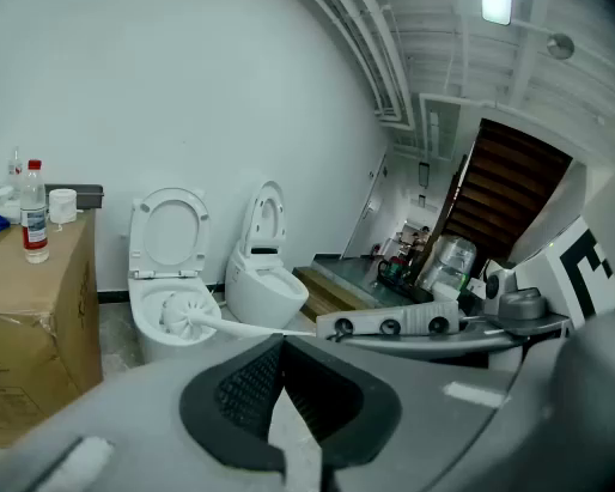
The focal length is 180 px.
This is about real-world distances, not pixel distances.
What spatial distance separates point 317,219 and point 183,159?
1542 millimetres

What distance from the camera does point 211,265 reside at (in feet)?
4.013

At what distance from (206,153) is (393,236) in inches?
210.61

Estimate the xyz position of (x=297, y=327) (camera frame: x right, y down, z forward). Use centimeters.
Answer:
(-7.2, 66.9, 140.5)

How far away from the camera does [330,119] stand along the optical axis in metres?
1.578

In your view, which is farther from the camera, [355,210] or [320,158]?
[355,210]

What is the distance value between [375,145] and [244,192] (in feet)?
7.435

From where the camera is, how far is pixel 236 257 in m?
1.177

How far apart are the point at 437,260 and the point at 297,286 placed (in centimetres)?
225.3

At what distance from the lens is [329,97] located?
4.722 ft

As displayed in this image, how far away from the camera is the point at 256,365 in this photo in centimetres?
7.4

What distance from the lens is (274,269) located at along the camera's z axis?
1382mm

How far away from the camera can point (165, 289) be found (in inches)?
26.37

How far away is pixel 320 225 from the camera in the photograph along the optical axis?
2218 mm

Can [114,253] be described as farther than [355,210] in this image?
No

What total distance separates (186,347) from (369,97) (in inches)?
114.16

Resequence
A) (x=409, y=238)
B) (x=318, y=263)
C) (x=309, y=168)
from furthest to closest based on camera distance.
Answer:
(x=409, y=238)
(x=318, y=263)
(x=309, y=168)

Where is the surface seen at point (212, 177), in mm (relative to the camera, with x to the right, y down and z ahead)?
(-573, -426, 973)

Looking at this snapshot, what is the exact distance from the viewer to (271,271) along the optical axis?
136.2 cm

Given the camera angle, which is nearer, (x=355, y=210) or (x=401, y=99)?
(x=401, y=99)

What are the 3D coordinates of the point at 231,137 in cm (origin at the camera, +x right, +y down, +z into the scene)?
(-45.0, -68.2, 95.5)

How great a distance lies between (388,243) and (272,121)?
5014mm

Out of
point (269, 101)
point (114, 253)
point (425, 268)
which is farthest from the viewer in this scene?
point (425, 268)
